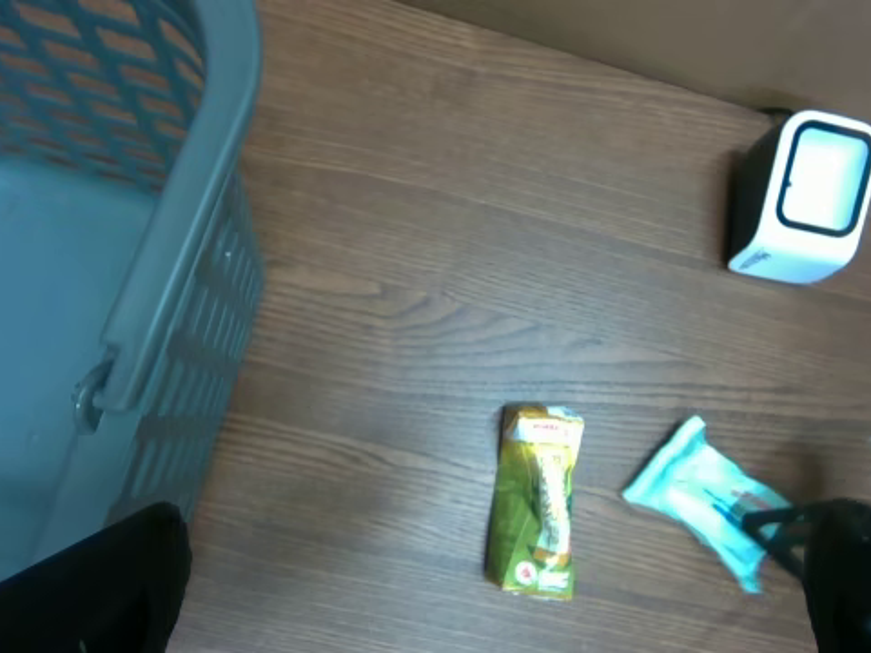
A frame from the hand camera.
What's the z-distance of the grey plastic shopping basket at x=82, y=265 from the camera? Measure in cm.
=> 42.4 centimetres
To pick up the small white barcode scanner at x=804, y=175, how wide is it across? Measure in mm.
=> 110 millimetres
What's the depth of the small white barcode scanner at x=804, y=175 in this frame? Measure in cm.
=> 46.5 centimetres
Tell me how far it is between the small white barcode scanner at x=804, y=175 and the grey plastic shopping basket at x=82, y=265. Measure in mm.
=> 553 millimetres
